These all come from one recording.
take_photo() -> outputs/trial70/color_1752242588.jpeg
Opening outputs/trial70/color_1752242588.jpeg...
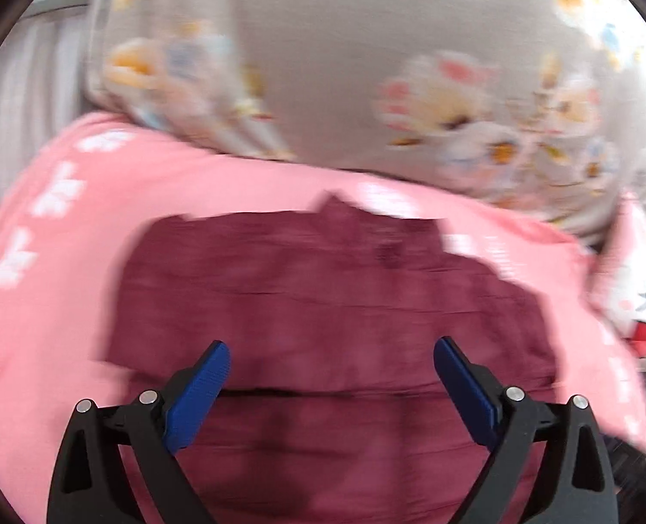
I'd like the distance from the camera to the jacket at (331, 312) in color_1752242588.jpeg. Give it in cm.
Depth: 26.7 cm.

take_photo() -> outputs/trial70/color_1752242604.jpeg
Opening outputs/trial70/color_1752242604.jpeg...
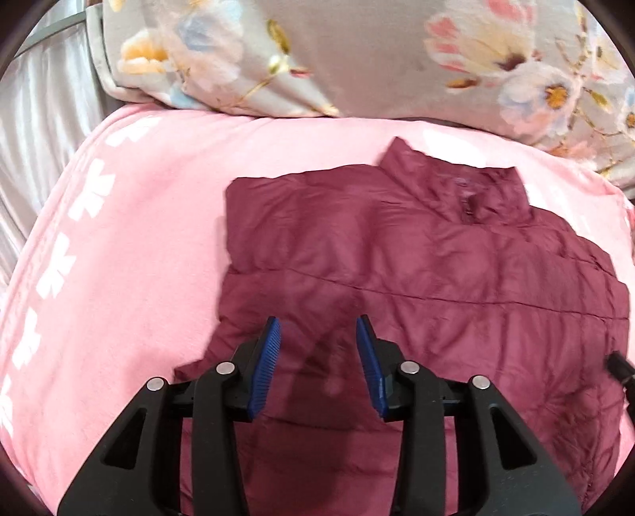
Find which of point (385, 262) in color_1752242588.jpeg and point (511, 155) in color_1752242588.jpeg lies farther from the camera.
Point (511, 155) in color_1752242588.jpeg is further.

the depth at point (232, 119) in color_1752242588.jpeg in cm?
It's about 41.3 cm away.

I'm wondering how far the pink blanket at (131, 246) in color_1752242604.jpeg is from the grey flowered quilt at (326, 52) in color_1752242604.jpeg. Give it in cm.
I'd say 39.4 cm.

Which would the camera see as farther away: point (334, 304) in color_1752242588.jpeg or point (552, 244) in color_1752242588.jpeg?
Probably point (552, 244) in color_1752242588.jpeg.

